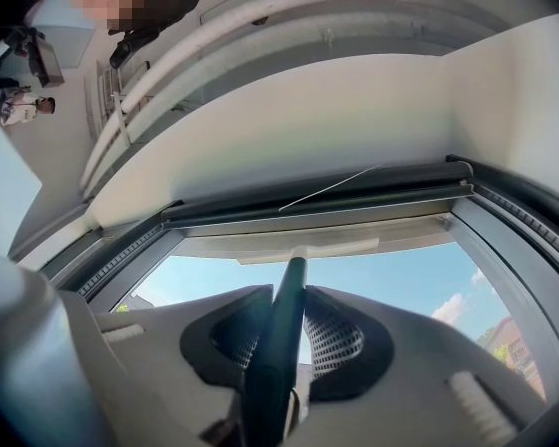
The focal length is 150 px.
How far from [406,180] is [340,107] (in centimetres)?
19.8

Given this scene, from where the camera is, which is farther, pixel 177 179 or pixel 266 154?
pixel 177 179

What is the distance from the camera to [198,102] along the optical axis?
473 millimetres

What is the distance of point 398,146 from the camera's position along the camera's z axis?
25.5 cm

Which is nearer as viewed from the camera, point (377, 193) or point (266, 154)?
point (377, 193)

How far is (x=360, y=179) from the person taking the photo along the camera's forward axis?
235mm

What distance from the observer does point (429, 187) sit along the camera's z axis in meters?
0.191

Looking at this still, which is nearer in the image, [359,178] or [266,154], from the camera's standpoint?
[359,178]

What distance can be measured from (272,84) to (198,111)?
0.214 metres

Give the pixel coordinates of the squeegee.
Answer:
(276, 363)

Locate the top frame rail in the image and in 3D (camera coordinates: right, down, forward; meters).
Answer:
(314, 207), at (0.059, -0.027, 0.251)

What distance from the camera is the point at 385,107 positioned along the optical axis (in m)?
0.220

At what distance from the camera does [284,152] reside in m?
0.336

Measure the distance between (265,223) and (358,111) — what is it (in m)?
0.307

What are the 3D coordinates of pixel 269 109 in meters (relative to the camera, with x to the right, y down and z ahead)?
(-0.027, -0.253, 0.290)

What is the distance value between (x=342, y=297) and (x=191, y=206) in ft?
1.367

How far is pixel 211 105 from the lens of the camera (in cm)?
31.3

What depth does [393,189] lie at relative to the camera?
0.216 metres

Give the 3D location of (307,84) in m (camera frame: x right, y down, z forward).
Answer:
(0.052, -0.287, 0.241)
